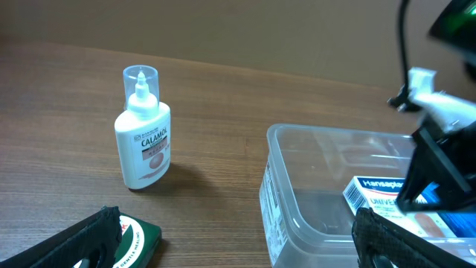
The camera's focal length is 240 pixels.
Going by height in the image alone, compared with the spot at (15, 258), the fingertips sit higher.
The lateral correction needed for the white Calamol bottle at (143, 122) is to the left.
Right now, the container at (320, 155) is 20.8 cm from the gripper tips.
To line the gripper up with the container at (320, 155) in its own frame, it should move 9.5 cm right and 7.3 cm down.
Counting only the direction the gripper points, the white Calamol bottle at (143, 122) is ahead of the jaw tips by 14.0 cm.
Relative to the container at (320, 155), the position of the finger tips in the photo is lower.
